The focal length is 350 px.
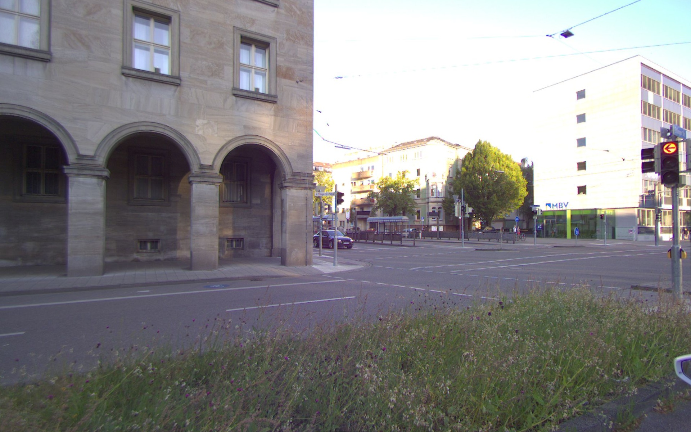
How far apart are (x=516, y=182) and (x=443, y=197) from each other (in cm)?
1177

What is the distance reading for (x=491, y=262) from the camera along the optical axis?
52.4ft

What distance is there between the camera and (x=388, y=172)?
7396cm

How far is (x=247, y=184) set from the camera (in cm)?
1734

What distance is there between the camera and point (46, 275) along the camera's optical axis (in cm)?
1070

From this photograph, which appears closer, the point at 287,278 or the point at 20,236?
the point at 287,278

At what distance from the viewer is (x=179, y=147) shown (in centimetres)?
1324

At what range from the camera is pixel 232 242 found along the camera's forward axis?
1722cm

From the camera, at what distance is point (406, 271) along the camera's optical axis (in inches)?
520

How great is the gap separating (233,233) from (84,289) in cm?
773

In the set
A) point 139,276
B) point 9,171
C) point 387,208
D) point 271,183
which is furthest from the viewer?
point 387,208

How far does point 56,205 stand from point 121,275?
532 centimetres

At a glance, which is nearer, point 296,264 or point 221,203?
point 296,264

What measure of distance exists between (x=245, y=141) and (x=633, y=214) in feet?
172

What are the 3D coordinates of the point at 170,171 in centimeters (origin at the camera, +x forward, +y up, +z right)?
(1571, 202, -786)

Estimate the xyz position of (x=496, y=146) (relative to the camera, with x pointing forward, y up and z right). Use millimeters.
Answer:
(60594, 11868, 25353)

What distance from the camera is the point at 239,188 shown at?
1747 centimetres

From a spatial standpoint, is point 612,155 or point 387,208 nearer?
point 612,155

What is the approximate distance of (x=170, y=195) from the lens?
51.5ft

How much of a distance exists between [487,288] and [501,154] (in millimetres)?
54228

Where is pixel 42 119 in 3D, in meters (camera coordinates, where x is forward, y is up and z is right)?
(10.83, 2.91, -9.34)

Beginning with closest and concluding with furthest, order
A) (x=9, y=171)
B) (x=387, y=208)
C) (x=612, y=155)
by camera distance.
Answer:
(x=9, y=171), (x=612, y=155), (x=387, y=208)

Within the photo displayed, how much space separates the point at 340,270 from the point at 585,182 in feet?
165
